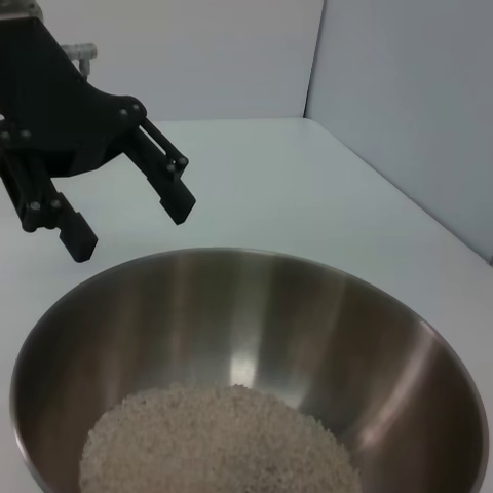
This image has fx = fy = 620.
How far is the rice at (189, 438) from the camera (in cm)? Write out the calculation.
Real size ≈ 14.6 cm
Edges: (86, 438), (335, 438)
Size in pixels = 335 - 86 = 249 px
Distance = focal length · real size / size in pixels = 620 · 14.6 / 249 = 36.4 cm
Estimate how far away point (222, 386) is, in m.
0.403
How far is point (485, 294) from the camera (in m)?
0.536
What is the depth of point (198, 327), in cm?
41.1
